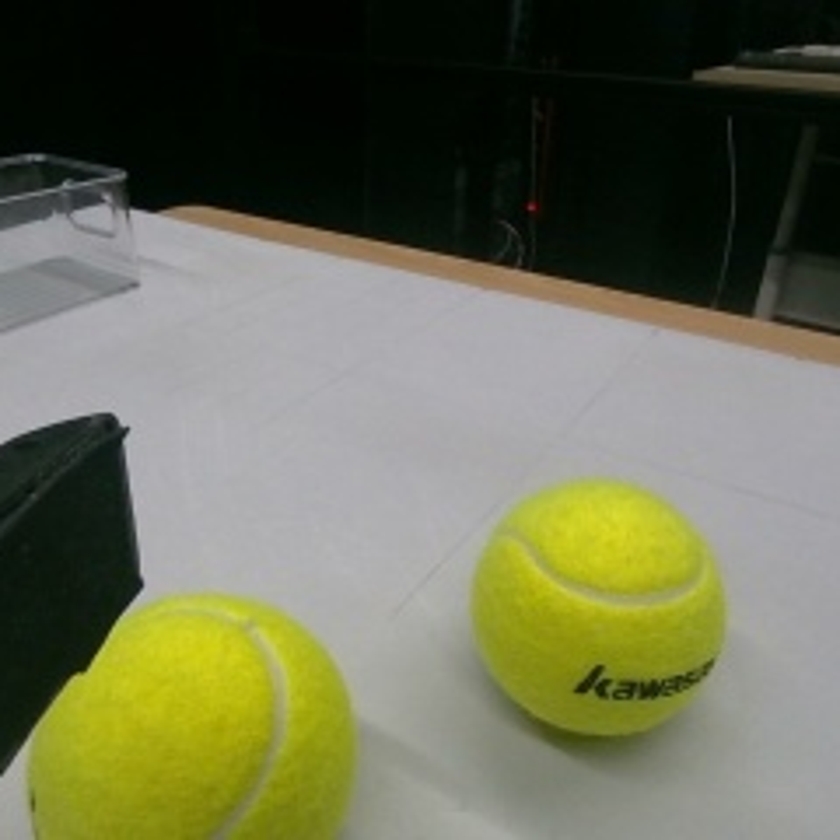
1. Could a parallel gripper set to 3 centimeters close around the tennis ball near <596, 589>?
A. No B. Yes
A. No
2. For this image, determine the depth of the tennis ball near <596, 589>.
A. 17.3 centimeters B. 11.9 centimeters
A. 17.3 centimeters
